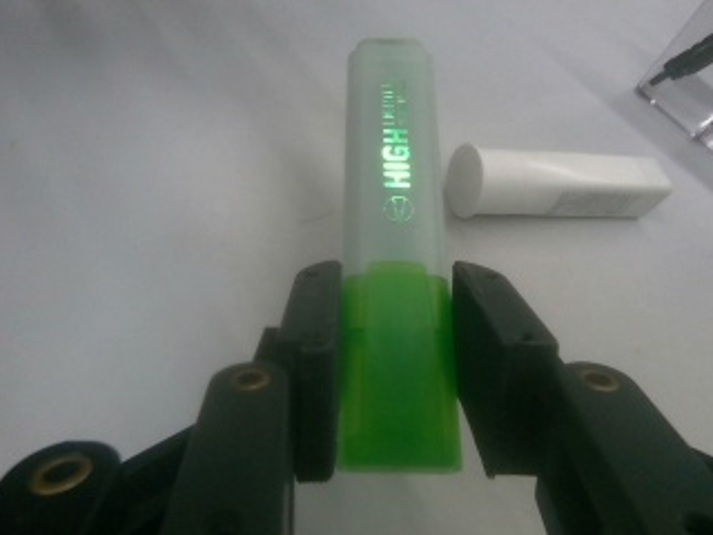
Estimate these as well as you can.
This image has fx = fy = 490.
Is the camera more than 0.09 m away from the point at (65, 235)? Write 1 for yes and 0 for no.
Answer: 1
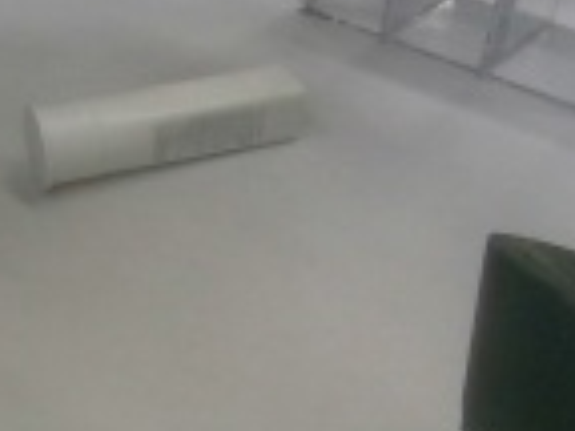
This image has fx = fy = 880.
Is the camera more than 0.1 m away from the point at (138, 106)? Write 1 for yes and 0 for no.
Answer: 1
